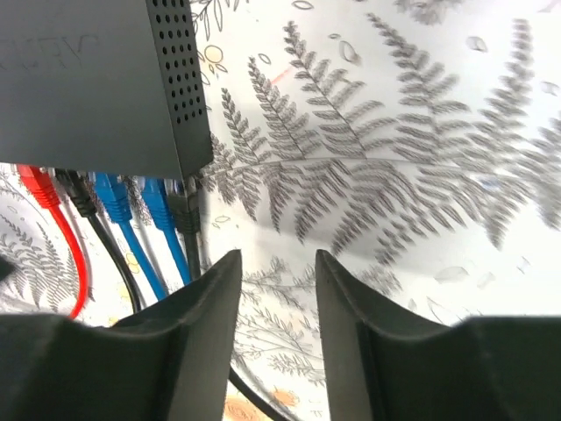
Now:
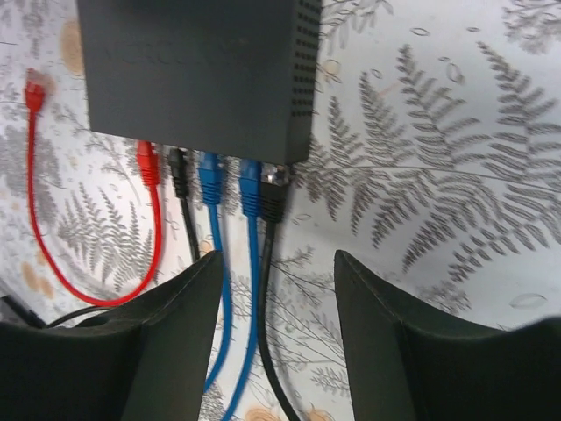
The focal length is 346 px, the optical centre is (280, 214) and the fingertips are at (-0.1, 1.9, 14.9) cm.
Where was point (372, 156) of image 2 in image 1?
[279, 150]
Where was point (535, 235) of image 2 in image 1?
[450, 214]
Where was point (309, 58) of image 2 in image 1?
[184, 49]
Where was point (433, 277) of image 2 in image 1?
[362, 263]
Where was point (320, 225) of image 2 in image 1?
[241, 226]
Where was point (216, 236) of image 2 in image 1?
[136, 252]
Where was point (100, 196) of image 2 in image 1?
[1, 220]
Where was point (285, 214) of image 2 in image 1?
[203, 219]
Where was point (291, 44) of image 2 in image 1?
[154, 39]
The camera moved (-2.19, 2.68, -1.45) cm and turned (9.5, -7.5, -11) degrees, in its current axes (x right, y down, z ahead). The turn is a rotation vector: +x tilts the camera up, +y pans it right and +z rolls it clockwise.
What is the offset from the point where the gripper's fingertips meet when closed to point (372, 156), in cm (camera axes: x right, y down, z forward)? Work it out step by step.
Match in image 1: (279, 150)
Lens distortion: small
With the camera's turn undone = (279, 150) rotated by (-9.5, 7.5, 11) degrees = (331, 213)
Shift in y = 213 - 156 = 57 px
Pixels from centre = 213 - 214 = -1 px
Depth = (focal length · move down - pixels from centre · move ahead) / shift = (346 · 2.68 - (-1) · (-1.45)) / 57 = (927.28 - 1.45) / 57 = 925.83 / 57 = 16.2 cm
Right of the camera = (x - centre x) · depth / focal length = (372 - 280) · 16.2 / 346 = 4.3 cm
Down from the camera = (y - centre y) · depth / focal length = (156 - 214) · 16.2 / 346 = -2.7 cm
From the fingertips = (right, down, depth) - fingertips = (4.3, -2.7, 16.2) - (-0.1, 1.9, 14.9) = (4.4, -4.6, 1.3) cm
Between the fingers? no
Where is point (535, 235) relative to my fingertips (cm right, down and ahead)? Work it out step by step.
Match in image 1: (450, 214)
Lens distortion: small
With the camera's turn undone = (450, 214) rotated by (-9.5, 7.5, 11) degrees = (506, 315)
Shift in y = 315 - 235 = 80 px
Pixels from centre = 315 - 214 = 101 px
Depth = (focal length · move down - pixels from centre · move ahead) / shift = (346 · 2.68 - 101 · (-1.45)) / 80 = (927.28 - (-146.45)) / 80 = 1073.73 / 80 = 13.4 cm
Right of the camera = (x - centre x) · depth / focal length = (535 - 280) · 13.4 / 346 = 9.9 cm
Down from the camera = (y - centre y) · depth / focal length = (235 - 214) · 13.4 / 346 = 0.8 cm
From the fingertips = (right, down, depth) - fingertips = (9.9, 0.8, 13.4) - (-0.1, 1.9, 14.9) = (10.0, -1.1, -1.5) cm
Between the fingers? no
